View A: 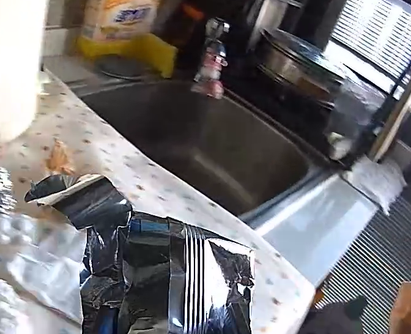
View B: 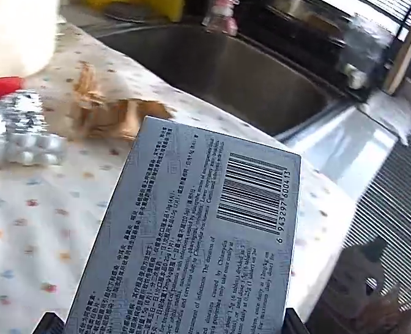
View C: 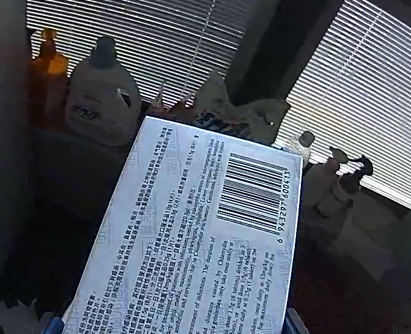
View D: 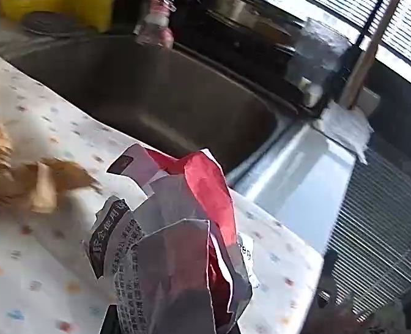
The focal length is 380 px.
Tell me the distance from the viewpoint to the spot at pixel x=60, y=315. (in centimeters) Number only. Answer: 18.5
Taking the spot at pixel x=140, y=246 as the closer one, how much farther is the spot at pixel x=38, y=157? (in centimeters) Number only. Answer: 16.2
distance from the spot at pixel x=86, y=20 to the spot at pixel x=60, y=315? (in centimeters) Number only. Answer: 49.4
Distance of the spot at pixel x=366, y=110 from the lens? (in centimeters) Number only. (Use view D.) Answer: 71.2
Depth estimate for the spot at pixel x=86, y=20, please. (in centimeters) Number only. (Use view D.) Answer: 54.7
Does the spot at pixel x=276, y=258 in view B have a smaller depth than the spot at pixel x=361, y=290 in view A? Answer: Yes.
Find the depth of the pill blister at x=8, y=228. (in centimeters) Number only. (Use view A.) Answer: 27.0
